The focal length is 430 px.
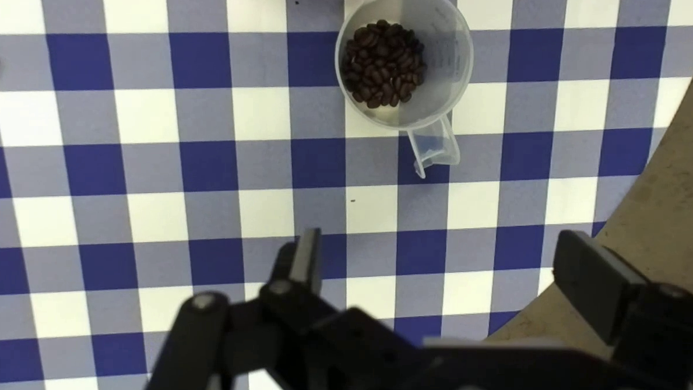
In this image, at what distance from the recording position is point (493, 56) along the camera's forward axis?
337 millimetres

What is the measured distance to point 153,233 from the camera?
35.6 centimetres

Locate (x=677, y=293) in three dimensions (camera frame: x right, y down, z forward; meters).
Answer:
(0.090, 0.027, 0.114)

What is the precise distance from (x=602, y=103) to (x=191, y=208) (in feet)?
1.147

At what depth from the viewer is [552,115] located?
35.1 centimetres

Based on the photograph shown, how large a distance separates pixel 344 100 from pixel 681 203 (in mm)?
1348

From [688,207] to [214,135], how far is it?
1.447m

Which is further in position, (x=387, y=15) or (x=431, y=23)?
(x=387, y=15)

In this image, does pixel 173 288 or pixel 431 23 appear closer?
pixel 431 23

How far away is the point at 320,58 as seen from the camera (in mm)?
331

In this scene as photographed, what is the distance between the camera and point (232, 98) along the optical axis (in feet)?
1.099

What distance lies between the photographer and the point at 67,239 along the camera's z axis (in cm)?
35.3

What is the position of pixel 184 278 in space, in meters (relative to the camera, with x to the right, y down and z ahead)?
(-0.137, 0.071, 0.366)

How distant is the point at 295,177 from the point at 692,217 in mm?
1417

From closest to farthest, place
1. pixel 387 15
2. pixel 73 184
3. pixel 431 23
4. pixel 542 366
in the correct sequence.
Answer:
pixel 542 366, pixel 431 23, pixel 387 15, pixel 73 184

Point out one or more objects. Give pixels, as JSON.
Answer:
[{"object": "clear jug", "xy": [440, 62]}]

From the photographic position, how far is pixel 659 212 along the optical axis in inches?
49.13

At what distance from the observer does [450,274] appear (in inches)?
14.82
